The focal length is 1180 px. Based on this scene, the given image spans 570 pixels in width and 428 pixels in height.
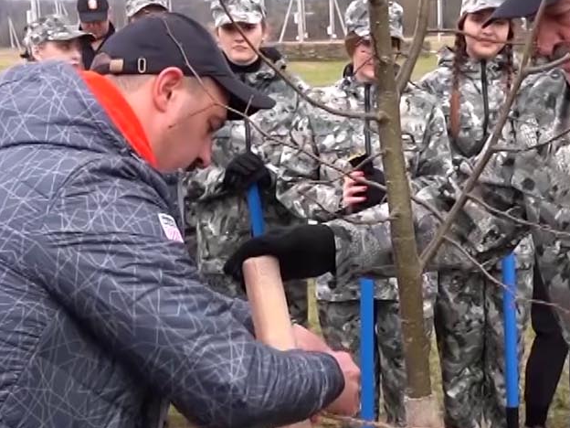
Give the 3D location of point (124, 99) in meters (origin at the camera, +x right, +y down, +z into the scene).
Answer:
(-0.28, -0.21, 2.28)

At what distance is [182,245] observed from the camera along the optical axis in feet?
7.17

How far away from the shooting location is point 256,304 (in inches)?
97.9

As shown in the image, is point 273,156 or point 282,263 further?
point 273,156

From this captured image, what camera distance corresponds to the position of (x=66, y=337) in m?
2.08

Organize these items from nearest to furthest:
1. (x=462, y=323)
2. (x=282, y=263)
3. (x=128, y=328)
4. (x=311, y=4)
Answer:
(x=128, y=328)
(x=282, y=263)
(x=462, y=323)
(x=311, y=4)

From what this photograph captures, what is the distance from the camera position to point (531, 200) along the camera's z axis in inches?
113

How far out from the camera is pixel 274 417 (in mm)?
2109

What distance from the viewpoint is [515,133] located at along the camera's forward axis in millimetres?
3728

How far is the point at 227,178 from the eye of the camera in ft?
17.2

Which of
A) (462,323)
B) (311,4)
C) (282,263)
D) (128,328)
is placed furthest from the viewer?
(311,4)

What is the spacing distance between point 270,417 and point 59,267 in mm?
436

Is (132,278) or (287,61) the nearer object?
(132,278)

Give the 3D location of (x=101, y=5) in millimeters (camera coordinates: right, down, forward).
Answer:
(-1097, -1273, 7767)

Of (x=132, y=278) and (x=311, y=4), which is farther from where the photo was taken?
(x=311, y=4)

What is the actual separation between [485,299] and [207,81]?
3.22 meters

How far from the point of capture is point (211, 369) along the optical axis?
205cm

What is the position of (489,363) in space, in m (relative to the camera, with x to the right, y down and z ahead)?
(0.94, 0.69, 5.41)

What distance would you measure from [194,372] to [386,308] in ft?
10.6

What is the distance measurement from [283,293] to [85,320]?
559 millimetres

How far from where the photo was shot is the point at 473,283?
5202 mm

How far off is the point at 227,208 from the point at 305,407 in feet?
10.9

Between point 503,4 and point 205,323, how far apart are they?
904 millimetres
